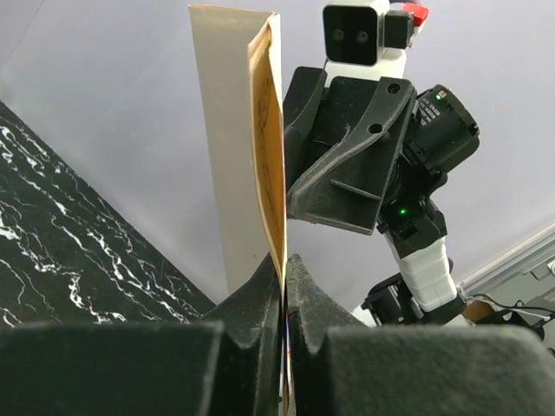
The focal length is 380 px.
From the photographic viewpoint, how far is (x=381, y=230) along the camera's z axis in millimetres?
378

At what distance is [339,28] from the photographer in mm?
266

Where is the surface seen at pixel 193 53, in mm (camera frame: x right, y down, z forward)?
(-161, -299, 731)

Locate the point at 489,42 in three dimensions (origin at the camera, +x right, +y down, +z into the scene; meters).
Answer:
(0.374, -0.291, 0.645)

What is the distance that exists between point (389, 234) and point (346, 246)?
468 mm

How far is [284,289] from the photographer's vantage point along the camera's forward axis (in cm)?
10.1

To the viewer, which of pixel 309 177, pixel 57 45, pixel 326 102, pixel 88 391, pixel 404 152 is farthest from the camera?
pixel 57 45

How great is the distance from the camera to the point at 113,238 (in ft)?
2.473

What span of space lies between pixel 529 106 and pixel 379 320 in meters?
0.501

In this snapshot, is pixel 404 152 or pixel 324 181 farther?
pixel 404 152

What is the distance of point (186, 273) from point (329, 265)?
329mm

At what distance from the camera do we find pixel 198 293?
854 millimetres

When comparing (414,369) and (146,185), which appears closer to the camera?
(414,369)

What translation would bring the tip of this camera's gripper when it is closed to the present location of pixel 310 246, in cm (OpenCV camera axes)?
(7.4, 6.9, 70.1)

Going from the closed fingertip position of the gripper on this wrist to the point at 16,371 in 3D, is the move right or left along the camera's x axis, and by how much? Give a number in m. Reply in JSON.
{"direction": "left", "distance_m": 0.025}

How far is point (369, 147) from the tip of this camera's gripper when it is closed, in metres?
0.114

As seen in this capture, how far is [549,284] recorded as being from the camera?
78.0cm

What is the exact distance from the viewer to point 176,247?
2.841ft

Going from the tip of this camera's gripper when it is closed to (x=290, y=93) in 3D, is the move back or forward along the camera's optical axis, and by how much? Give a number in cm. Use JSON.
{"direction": "forward", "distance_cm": 10.8}

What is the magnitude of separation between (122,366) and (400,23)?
10.81 inches

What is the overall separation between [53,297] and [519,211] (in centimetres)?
89.1

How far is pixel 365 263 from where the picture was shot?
0.857 m

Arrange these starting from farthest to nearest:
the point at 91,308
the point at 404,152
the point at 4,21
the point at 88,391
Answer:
the point at 4,21
the point at 91,308
the point at 404,152
the point at 88,391

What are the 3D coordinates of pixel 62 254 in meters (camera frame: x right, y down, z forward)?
(-0.361, 0.078, 0.638)

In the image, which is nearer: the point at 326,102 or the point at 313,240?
the point at 326,102

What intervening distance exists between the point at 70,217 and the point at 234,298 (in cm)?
71.5

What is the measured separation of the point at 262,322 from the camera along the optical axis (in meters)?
0.077
